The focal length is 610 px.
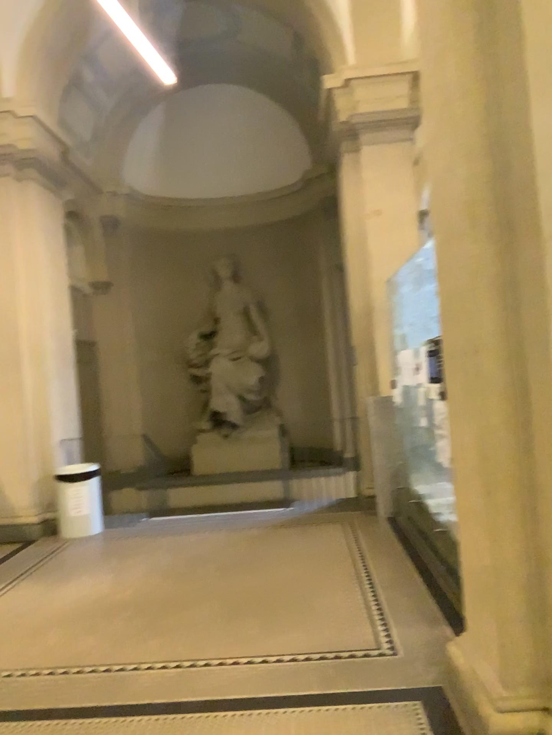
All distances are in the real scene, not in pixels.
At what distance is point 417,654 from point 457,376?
5.72 ft

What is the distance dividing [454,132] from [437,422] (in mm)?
1978

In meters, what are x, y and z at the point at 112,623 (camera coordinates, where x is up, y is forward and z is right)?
(-1.73, 4.02, -1.06)

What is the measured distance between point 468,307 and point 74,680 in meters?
2.80

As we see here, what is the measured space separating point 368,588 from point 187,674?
151 centimetres

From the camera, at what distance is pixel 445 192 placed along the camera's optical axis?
97.7 inches

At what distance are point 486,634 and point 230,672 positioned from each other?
4.85ft

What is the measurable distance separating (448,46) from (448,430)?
154 centimetres

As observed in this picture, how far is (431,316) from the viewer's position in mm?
2883

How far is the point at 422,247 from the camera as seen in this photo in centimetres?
283

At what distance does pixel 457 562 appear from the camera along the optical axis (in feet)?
8.45

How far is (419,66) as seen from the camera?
2.58 metres

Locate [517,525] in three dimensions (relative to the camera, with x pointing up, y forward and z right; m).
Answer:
(-0.64, 2.37, 0.93)

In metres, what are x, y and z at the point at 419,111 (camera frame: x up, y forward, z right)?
(1.07, 2.66, 0.63)

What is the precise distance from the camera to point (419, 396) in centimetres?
411

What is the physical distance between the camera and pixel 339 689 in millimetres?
3006

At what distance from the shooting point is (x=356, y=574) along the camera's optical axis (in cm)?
459

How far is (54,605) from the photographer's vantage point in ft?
14.4
